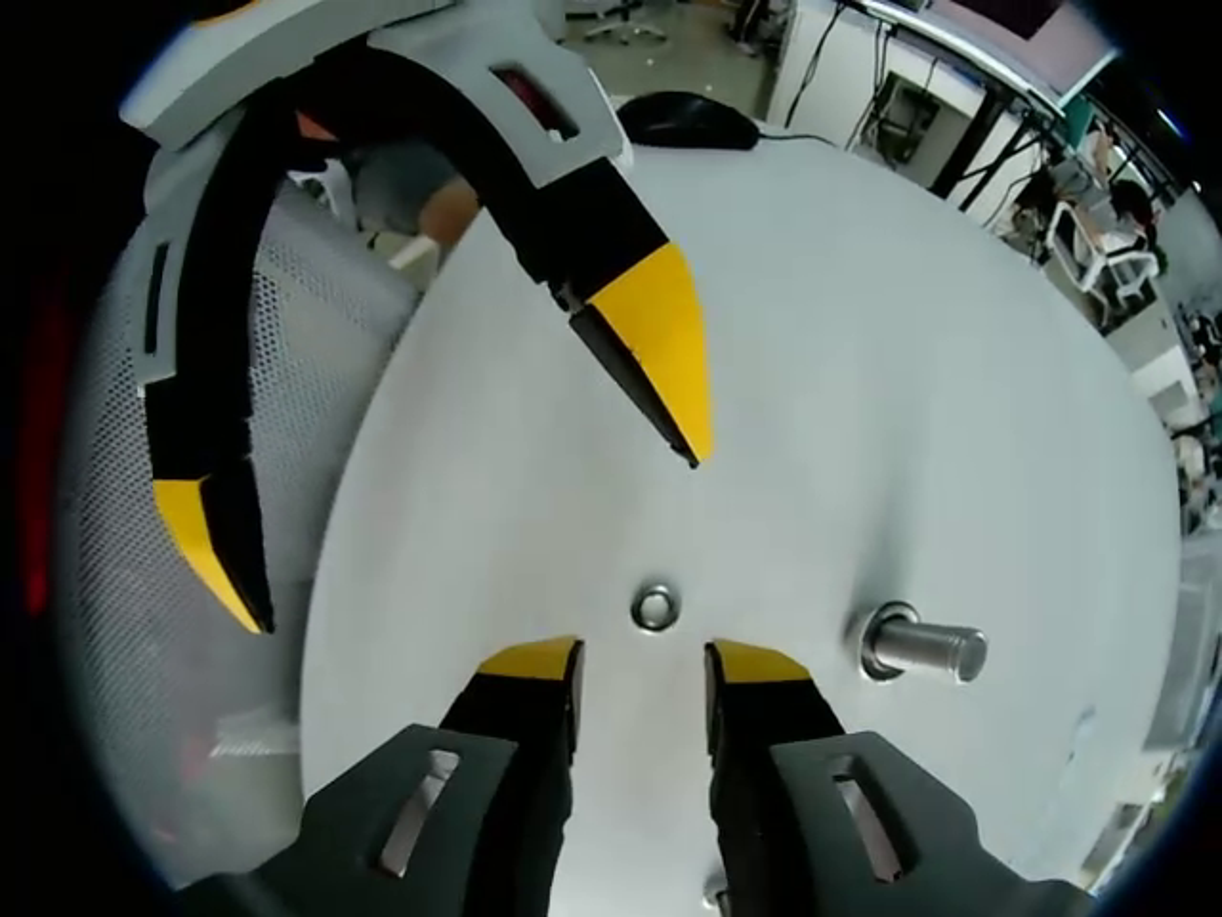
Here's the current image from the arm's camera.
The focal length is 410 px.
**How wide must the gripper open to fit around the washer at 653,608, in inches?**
0.8

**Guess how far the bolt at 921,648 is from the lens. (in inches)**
4.1

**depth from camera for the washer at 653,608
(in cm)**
15.3

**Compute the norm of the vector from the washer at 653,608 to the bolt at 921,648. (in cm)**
10.6

